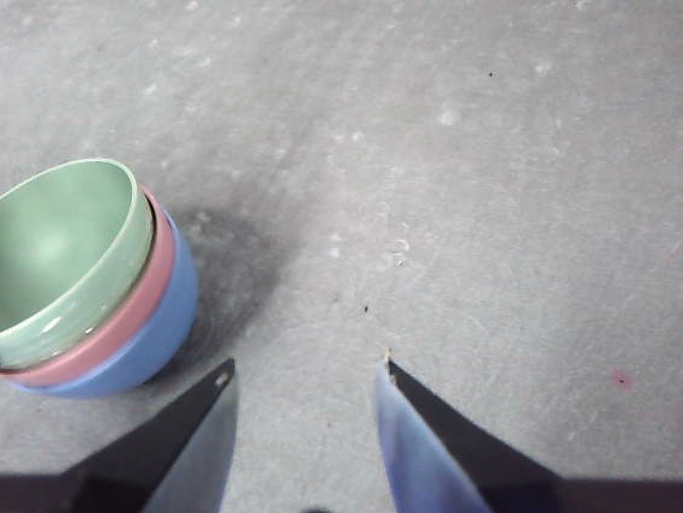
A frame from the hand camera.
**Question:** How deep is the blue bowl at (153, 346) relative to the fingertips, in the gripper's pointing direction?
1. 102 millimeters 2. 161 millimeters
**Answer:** 2

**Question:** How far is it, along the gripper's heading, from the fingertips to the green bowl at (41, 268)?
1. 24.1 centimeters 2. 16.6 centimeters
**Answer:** 1

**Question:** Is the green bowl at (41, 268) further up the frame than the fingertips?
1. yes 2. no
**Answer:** 1

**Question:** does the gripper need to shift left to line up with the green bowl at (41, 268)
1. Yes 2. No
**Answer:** 1

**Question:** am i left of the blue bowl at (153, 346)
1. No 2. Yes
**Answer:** 1

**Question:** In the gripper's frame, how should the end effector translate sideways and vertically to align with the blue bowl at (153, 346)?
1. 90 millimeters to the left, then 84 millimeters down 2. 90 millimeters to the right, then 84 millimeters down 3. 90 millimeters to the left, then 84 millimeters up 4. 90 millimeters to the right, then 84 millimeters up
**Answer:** 1

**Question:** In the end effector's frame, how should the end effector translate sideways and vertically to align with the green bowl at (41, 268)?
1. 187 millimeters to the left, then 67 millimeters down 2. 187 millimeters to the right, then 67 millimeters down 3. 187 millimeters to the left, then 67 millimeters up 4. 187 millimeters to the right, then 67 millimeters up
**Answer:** 1

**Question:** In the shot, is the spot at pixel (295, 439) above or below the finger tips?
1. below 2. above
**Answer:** 1

